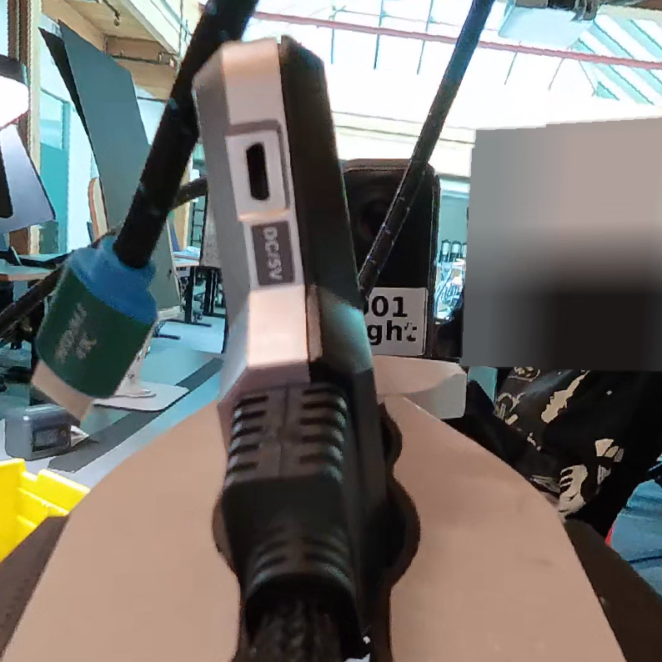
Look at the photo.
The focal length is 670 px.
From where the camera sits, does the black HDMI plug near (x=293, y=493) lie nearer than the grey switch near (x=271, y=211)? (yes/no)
yes
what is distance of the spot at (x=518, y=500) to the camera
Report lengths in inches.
Somewhere near 3.7 inches.
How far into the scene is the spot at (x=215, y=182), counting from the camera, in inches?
It's about 4.2 inches away.
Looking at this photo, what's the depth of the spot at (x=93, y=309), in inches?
It's about 5.4 inches away.
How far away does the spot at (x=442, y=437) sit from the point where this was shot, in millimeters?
It's roughly 110 millimeters from the lens.
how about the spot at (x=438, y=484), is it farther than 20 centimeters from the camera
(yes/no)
no
